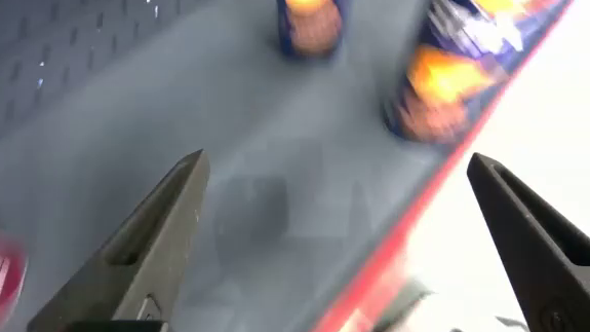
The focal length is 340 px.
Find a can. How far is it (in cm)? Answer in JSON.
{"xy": [312, 7], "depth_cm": 27.1}
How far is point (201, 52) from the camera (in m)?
0.33
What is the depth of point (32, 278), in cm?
23.3
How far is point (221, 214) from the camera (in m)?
0.26
